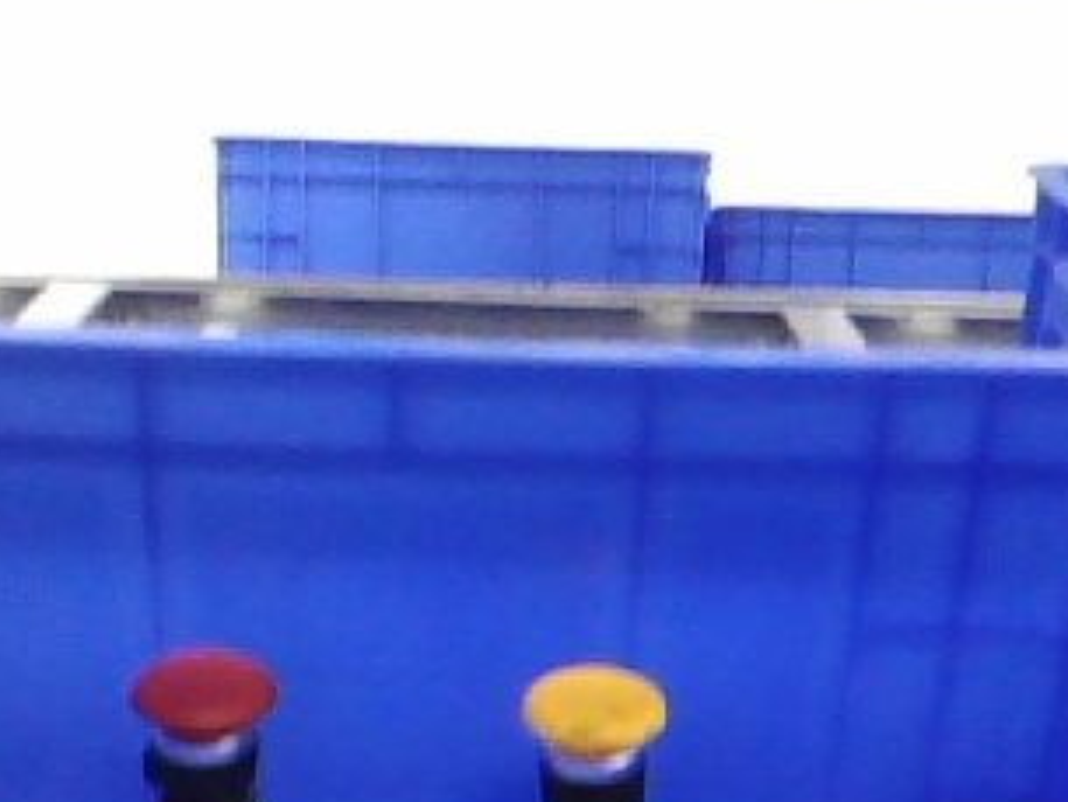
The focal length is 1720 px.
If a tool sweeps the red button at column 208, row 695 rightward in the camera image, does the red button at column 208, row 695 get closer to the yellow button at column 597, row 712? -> yes
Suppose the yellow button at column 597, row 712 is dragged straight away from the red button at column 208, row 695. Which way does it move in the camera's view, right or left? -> right
